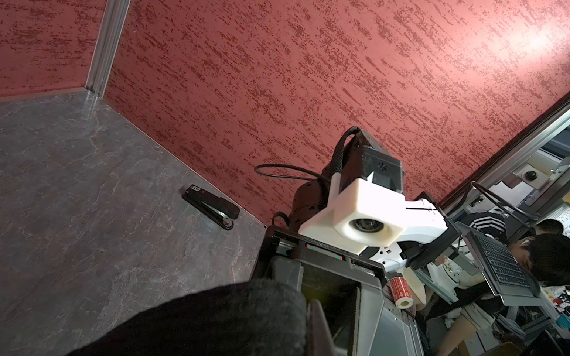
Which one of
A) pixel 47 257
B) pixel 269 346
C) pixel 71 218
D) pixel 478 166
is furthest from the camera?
pixel 478 166

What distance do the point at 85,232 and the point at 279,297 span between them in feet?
1.816

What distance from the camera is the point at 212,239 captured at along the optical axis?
64.3 centimetres

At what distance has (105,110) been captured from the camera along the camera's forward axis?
0.724 metres

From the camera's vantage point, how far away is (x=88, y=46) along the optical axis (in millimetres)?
696

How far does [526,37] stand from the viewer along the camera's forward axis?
0.504 meters

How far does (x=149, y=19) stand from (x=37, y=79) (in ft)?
0.979

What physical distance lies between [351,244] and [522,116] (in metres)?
0.674

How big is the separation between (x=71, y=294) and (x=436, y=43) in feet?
2.751

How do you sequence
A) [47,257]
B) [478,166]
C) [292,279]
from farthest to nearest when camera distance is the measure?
[478,166], [47,257], [292,279]

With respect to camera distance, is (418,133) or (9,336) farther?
(418,133)

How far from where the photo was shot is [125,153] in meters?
0.666

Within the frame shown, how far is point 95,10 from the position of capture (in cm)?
64.9

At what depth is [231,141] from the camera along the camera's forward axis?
770mm

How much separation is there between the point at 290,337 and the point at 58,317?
1.600ft

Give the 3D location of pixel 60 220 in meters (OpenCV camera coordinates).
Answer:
(-0.406, 0.072, 0.481)

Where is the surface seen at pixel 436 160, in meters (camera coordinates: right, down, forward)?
(0.415, -0.046, 0.651)

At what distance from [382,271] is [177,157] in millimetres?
706

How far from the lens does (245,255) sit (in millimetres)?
668

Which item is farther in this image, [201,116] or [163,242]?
[201,116]

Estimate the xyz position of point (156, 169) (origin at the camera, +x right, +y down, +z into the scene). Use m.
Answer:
(-0.340, -0.022, 0.689)

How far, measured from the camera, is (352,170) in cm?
14.9

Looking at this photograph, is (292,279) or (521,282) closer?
(292,279)
